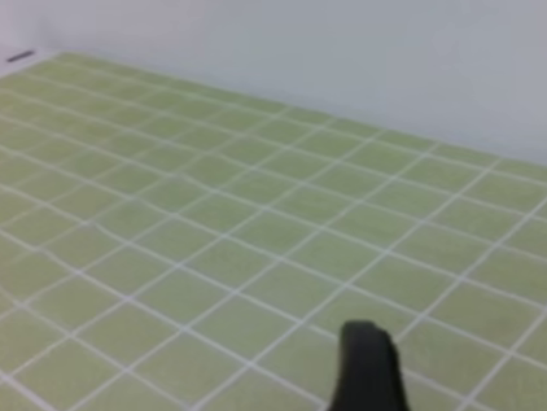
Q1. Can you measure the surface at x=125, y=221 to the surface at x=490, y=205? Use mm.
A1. ~237 millimeters

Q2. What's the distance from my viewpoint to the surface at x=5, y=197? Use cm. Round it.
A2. ~57 centimeters

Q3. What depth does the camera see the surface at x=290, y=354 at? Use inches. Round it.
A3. ~15 inches

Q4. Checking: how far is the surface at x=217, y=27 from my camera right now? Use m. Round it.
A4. ~0.71 meters

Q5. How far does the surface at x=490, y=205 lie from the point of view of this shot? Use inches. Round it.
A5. ~20 inches

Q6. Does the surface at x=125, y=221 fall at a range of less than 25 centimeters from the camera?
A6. no

